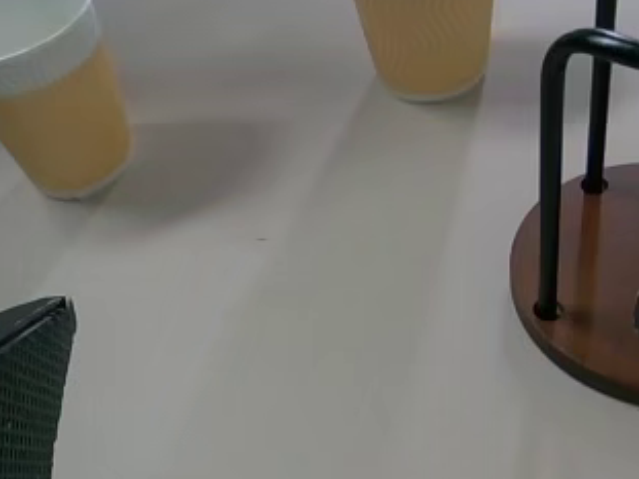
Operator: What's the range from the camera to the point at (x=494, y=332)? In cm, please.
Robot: 29.0
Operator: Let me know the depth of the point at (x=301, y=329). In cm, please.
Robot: 30.4
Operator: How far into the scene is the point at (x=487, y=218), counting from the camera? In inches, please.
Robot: 12.8
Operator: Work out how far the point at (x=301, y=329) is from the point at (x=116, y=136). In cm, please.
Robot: 14.0
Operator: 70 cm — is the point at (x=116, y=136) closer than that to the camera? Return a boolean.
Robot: True
